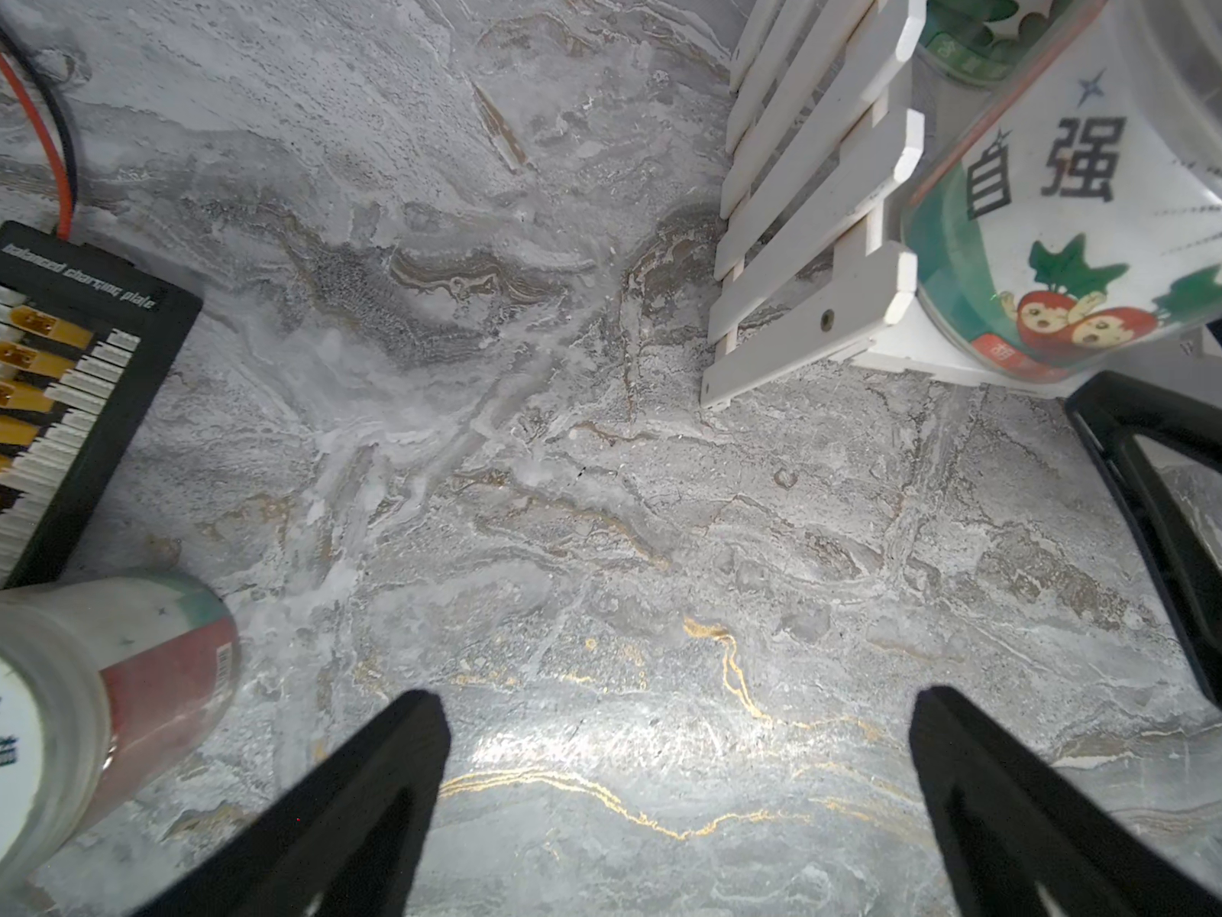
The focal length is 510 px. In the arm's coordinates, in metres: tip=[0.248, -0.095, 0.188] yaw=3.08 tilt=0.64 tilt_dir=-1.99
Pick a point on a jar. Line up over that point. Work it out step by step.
Jar: at (1188, 163)
Where the gripper would land: (594, 580)
Offset right in the picture: about 0.103 m
Offset up in the picture: about 0.102 m
Picture right, in the arm's axes = (cos(yaw), sin(yaw)) = (cos(3.08), sin(3.08)) = (-0.998, 0.062)
Picture up, in the arm's axes = (-sin(yaw), cos(yaw)) = (-0.062, -0.998)
Move = offset right * picture right + offset up * picture up = 0.103 * (-0.998, 0.062) + 0.102 * (-0.062, -0.998) = (-0.109, -0.095) m
Target = tip + move = (0.248, -0.095) + (-0.109, -0.095) = (0.139, -0.190) m
Length of the move = sqrt((-0.109)^2 + (-0.095)^2) = 0.145 m
Already lined up (within 0.02 m)? 0.145 >= 0.02, so no
